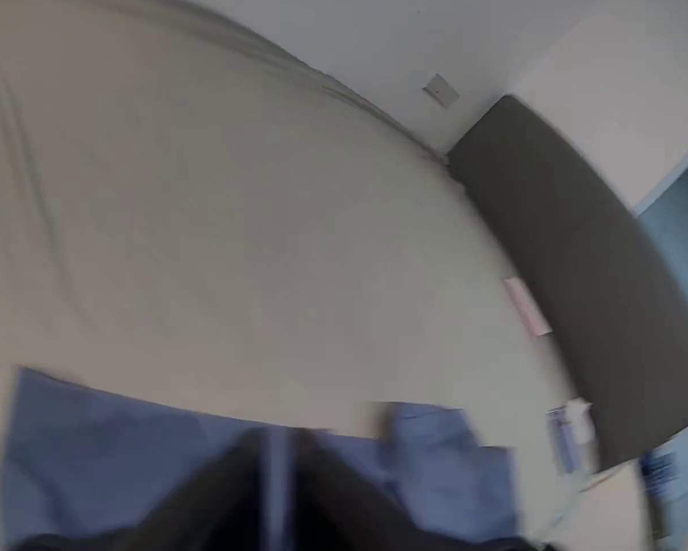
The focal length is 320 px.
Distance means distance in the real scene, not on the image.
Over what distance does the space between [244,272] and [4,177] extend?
25.3 cm

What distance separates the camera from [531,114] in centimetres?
119.8

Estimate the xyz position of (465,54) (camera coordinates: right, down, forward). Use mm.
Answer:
(578, -961, 1177)

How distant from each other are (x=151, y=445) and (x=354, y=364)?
0.208 meters

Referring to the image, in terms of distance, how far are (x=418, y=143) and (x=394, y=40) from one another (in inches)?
18.41

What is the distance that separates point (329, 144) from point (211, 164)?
34.0 centimetres

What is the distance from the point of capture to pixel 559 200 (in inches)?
41.41

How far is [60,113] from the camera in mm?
244

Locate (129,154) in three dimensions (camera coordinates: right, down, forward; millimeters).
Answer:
(-225, -136, 282)

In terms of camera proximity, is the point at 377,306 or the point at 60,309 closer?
the point at 60,309

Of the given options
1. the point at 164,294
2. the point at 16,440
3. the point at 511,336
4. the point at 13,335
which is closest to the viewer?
the point at 16,440

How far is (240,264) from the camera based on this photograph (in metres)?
0.299

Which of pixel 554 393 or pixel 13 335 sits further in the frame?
pixel 554 393

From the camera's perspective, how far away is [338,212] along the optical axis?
0.486m

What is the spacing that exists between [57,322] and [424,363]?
1.287 feet

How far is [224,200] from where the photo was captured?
13.35 inches

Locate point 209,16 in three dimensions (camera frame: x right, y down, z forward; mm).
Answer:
(-395, -877, 795)

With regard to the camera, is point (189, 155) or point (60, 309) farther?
point (189, 155)

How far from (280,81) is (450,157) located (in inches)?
41.78

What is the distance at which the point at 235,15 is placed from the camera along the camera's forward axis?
876 millimetres

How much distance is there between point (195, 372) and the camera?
0.210 m

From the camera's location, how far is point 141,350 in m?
0.191

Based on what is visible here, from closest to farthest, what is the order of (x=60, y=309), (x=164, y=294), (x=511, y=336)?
(x=60, y=309) < (x=164, y=294) < (x=511, y=336)
